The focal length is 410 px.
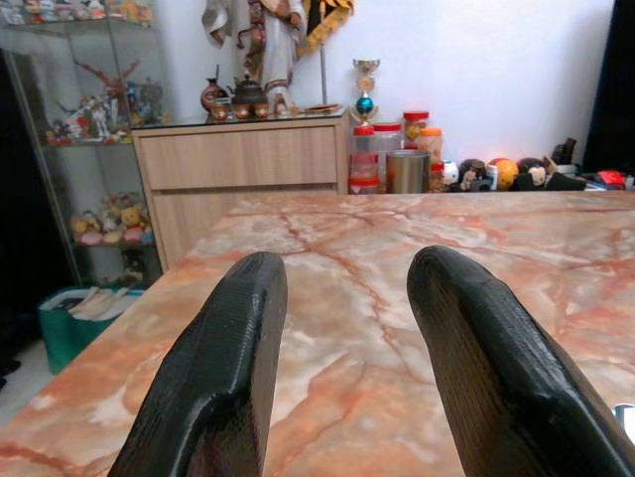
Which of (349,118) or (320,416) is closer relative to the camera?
(320,416)

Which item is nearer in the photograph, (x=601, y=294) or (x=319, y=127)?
(x=601, y=294)

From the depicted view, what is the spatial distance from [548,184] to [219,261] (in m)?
1.21

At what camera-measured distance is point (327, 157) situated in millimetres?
1093

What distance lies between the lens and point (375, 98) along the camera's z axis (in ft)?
5.17

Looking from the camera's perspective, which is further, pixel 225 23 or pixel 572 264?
pixel 225 23

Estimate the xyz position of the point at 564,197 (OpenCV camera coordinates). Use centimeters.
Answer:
(54.3, -8.4, 89.9)

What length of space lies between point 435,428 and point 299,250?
398 millimetres

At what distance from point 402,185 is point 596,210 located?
0.62 metres

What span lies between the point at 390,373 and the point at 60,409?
11.59 inches

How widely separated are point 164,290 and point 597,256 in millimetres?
623

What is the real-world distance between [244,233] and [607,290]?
57.1cm

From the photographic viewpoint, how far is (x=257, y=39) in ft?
4.21

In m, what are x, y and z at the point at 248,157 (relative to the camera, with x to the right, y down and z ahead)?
(-0.203, -0.214, 1.115)

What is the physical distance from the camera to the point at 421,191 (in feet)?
4.45

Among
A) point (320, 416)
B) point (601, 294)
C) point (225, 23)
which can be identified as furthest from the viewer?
point (225, 23)

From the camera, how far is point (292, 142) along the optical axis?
1.09 meters

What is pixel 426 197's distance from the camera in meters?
0.93

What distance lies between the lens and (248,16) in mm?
1260

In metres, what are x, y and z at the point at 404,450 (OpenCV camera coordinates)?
(0.060, 0.158, 0.292)

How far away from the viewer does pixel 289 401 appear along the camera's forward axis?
34.3 centimetres

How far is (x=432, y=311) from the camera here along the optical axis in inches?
3.57

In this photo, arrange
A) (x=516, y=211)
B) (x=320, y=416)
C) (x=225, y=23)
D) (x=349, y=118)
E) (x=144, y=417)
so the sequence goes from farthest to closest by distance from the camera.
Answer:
(x=349, y=118) → (x=225, y=23) → (x=516, y=211) → (x=320, y=416) → (x=144, y=417)
